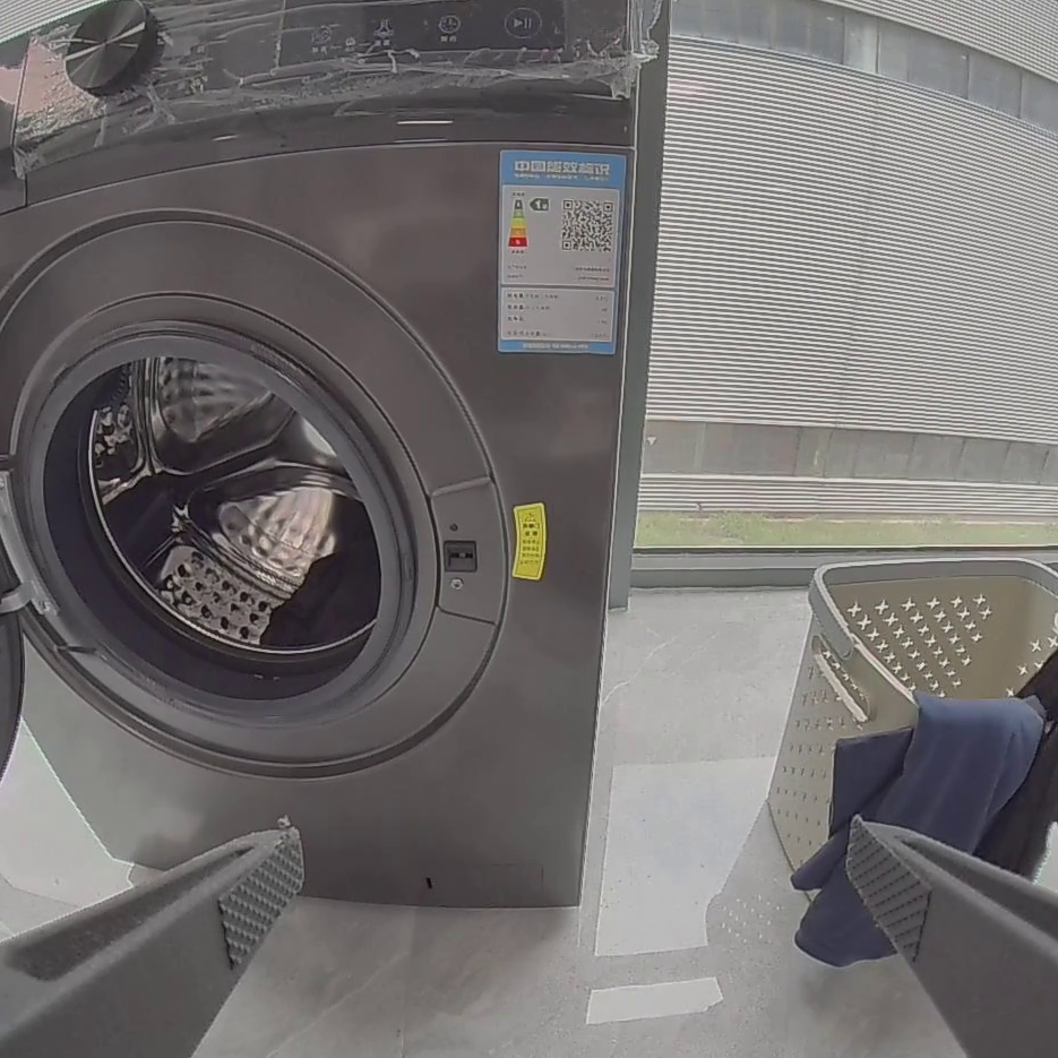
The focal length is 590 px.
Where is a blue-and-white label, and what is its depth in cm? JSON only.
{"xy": [559, 248], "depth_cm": 29.8}
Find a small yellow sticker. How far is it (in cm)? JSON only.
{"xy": [532, 543], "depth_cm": 37.9}
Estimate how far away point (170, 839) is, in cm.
54.1
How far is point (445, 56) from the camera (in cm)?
24.0
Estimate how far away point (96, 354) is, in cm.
31.2
